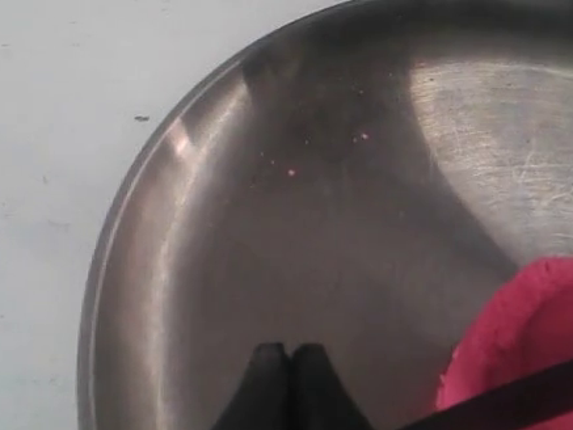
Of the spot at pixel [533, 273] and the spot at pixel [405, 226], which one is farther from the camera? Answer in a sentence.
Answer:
The spot at pixel [405, 226] sits farther back.
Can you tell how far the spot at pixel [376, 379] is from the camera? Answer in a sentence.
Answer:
The spot at pixel [376, 379] sits about 164 millimeters away.
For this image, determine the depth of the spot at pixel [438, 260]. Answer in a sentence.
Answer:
It's roughly 187 millimeters from the lens.
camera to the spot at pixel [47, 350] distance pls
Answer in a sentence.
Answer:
The spot at pixel [47, 350] sits about 163 millimeters away.
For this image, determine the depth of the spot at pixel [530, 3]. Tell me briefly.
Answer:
Roughly 236 millimeters.
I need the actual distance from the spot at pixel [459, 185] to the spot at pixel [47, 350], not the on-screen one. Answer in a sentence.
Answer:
I'd say 129 millimeters.
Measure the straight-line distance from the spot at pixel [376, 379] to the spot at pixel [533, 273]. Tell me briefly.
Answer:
Best guess: 46 millimeters.
